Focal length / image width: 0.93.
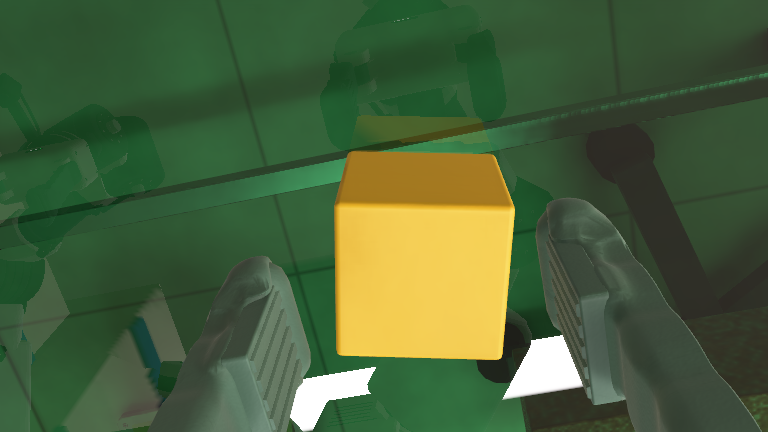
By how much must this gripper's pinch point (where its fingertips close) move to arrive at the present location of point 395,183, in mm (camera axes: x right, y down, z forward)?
(-5, -29, 58)

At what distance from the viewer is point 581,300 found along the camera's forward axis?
0.134 metres

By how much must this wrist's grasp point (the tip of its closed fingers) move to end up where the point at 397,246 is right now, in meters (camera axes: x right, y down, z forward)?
(-0.004, -0.009, 0.046)

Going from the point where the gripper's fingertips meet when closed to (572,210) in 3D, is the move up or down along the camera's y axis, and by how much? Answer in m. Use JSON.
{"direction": "up", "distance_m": 0.020}

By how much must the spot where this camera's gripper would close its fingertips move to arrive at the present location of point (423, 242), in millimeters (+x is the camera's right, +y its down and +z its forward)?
(4, -11, 46)

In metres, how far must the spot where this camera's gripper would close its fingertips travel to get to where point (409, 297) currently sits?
0.053

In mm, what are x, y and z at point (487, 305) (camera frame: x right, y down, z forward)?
(33, 28, 229)

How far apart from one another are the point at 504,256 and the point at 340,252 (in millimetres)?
51

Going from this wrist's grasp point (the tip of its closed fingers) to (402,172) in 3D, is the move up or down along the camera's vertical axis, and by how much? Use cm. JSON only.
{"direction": "up", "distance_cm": 3.3}

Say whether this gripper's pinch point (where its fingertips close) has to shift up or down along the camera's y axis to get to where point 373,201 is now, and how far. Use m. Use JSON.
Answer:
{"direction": "up", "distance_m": 0.023}

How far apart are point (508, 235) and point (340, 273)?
53 millimetres

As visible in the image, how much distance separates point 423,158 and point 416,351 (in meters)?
0.069

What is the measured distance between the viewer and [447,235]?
0.722 feet

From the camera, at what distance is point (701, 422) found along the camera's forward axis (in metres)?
0.099

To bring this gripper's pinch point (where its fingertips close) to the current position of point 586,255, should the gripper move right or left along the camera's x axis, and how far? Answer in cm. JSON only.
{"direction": "right", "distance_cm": 3.3}

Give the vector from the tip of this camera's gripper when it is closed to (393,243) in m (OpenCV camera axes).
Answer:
(-0.005, -0.010, 0.046)

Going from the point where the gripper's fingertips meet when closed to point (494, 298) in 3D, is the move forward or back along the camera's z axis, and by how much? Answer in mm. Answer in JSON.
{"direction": "forward", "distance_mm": 52}

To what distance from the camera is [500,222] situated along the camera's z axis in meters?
0.218

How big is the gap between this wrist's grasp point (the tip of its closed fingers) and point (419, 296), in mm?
53

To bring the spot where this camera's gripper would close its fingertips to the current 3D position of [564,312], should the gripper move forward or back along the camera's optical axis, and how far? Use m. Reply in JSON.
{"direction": "back", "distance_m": 0.023}
